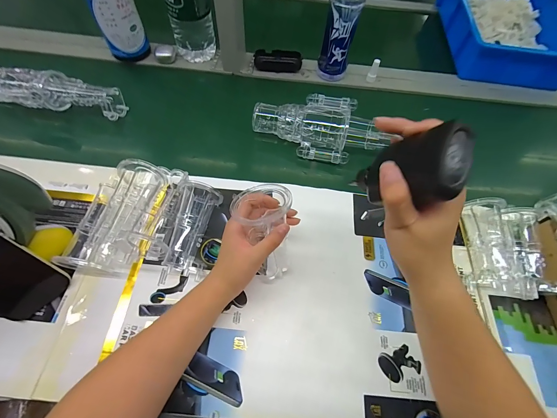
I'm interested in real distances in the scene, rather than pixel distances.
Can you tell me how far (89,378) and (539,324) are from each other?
0.592 meters

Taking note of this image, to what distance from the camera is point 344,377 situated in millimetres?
348

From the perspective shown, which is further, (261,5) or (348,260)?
(261,5)

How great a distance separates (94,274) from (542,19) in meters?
1.203

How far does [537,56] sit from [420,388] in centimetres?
72.2

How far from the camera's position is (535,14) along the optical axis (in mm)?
742

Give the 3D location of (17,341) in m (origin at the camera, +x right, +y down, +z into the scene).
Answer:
(-0.335, 0.170, 0.348)

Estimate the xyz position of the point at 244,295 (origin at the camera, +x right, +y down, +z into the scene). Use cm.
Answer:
(-4.9, 12.4, 38.8)

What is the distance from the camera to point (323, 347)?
1.190ft

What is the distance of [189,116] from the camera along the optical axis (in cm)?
75.8

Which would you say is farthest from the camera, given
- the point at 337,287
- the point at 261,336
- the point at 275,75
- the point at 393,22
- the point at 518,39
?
the point at 393,22

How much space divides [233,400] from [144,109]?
25.29 inches

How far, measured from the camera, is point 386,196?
0.661 ft

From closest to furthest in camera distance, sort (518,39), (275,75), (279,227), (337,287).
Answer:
(279,227) → (337,287) → (275,75) → (518,39)

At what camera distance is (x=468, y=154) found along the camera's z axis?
0.585ft

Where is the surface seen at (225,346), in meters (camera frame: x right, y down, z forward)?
(-0.070, 0.181, 0.357)

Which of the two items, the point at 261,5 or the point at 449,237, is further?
the point at 261,5

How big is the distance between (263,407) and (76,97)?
59.9 cm

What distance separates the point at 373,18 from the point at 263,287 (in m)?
0.923

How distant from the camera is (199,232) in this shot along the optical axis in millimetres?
410

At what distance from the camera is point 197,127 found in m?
0.789

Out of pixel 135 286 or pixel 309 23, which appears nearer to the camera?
pixel 135 286

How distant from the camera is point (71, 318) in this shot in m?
0.361
